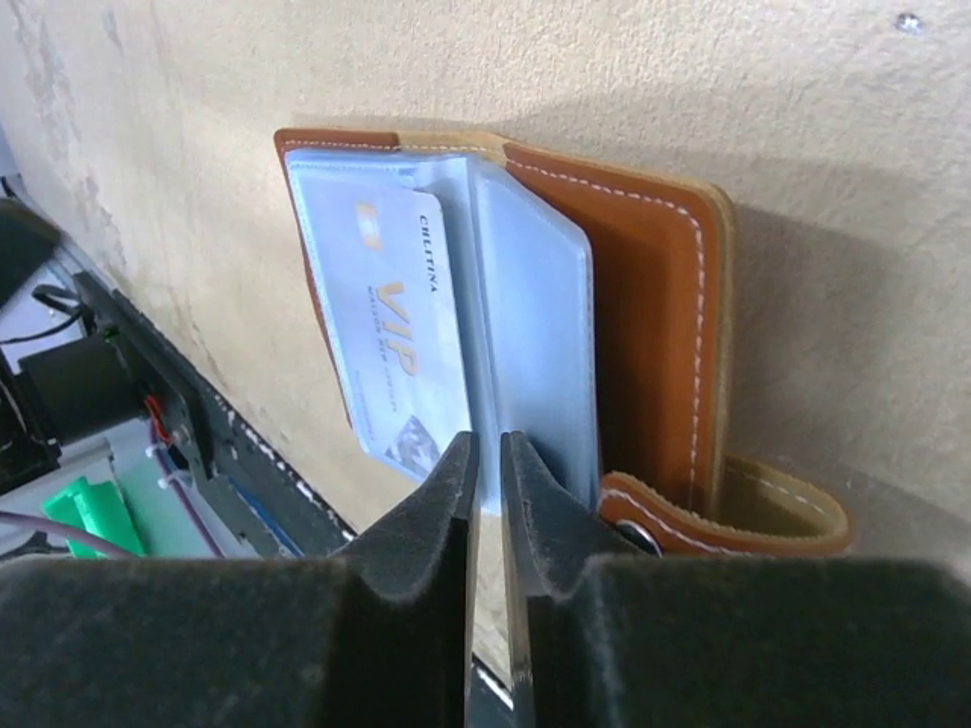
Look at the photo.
Where should a highlight box go to cover the card holder at (709, 501), right or left? right
Would the card holder at (709, 501) sit on the left once the photo is rotated through 180 degrees? yes
